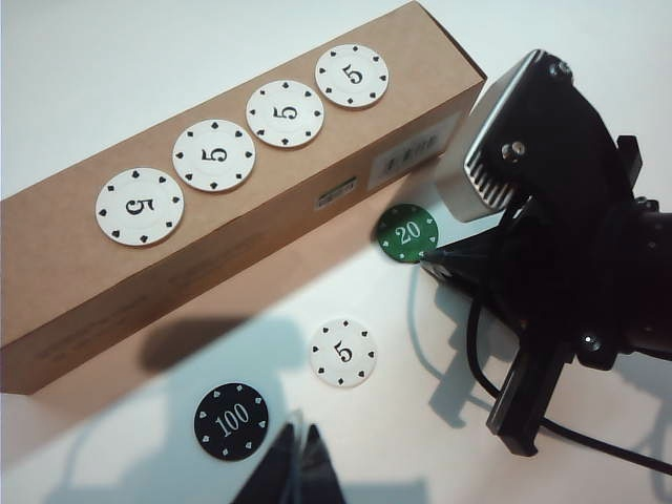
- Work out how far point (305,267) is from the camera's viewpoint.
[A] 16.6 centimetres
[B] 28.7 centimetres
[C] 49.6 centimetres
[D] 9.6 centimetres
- B
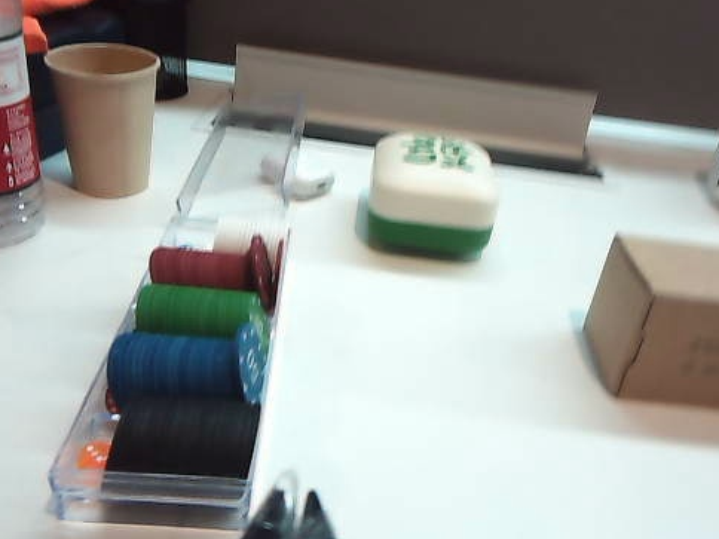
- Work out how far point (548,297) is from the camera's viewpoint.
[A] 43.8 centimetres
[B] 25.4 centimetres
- A
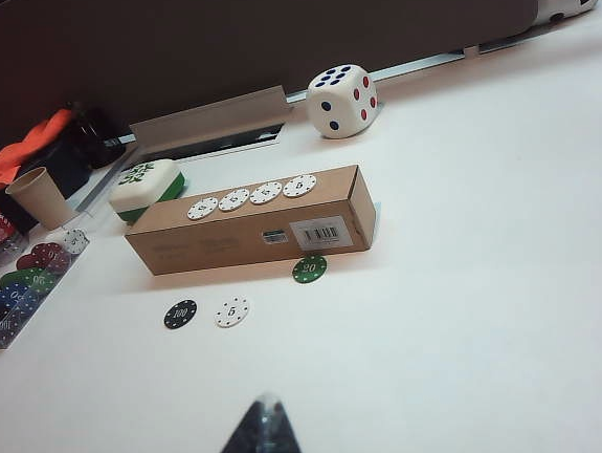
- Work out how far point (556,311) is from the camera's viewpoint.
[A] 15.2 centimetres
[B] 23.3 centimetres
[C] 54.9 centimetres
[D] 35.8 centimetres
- D
